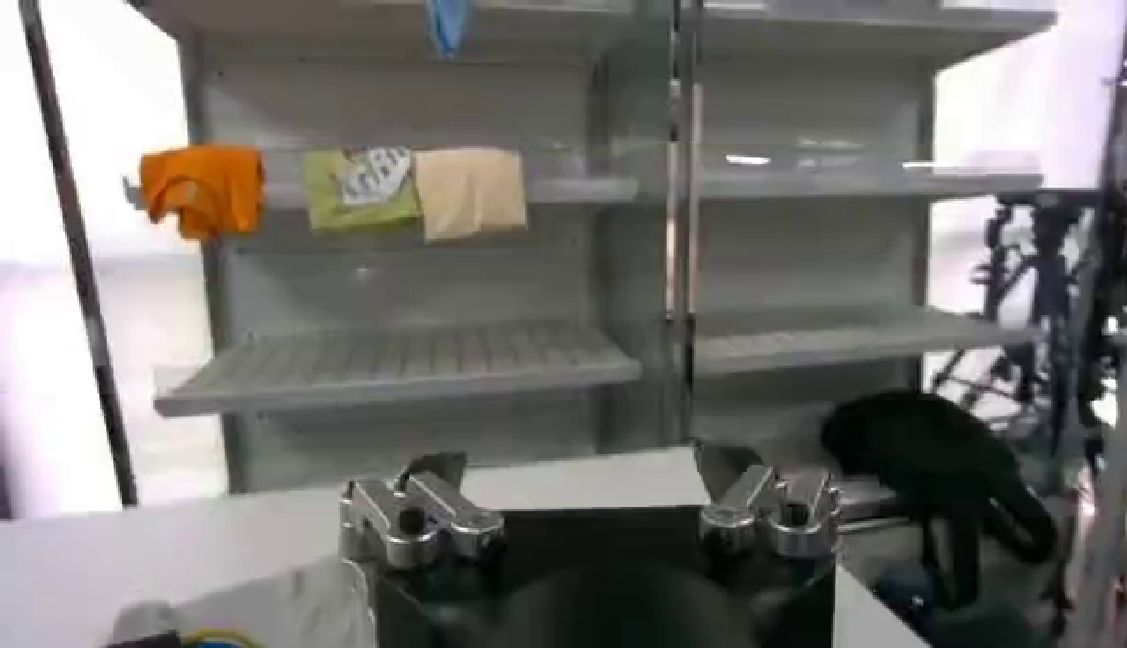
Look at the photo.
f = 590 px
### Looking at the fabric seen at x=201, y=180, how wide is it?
190 millimeters.

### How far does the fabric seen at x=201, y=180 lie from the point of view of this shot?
969 millimeters.

